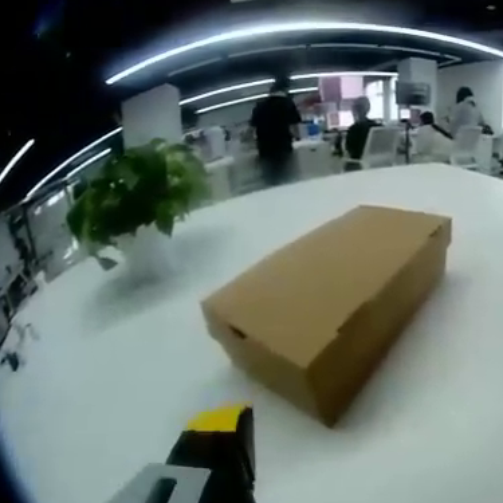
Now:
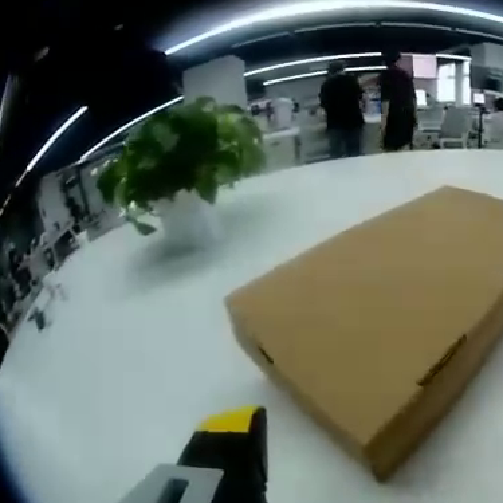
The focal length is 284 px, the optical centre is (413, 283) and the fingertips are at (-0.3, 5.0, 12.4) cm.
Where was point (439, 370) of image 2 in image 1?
[352, 326]
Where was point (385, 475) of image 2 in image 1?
[332, 419]
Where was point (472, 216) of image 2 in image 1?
[381, 226]
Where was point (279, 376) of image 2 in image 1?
[248, 346]
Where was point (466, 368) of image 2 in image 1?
[380, 328]
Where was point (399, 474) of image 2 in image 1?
[344, 418]
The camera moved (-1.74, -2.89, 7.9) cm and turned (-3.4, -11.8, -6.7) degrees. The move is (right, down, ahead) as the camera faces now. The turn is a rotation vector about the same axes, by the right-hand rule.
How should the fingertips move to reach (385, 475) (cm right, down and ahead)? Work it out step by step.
Same point in image 1: (332, 419)
Lens distortion: too large to triangulate
Estimated depth: about 15.7 cm
Right of the camera: about -1.8 cm
Down from the camera: about 12.7 cm
From the fingertips = (right, down, depth) - fingertips = (-1.8, 12.7, 15.7) - (-0.3, 5.0, 12.4) = (-1.5, 7.7, 3.3) cm
Would the fingertips close on that exact spot? no
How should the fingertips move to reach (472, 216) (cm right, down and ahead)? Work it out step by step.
Same point in image 1: (381, 226)
Lens distortion: too large to triangulate
Estimated depth: about 27.7 cm
Right of the camera: about 6.0 cm
Down from the camera: about -6.8 cm
From the fingertips = (right, down, depth) - fingertips = (6.0, -6.8, 27.7) - (-0.3, 5.0, 12.4) = (6.3, -11.8, 15.3) cm
Would the fingertips close on that exact spot? no
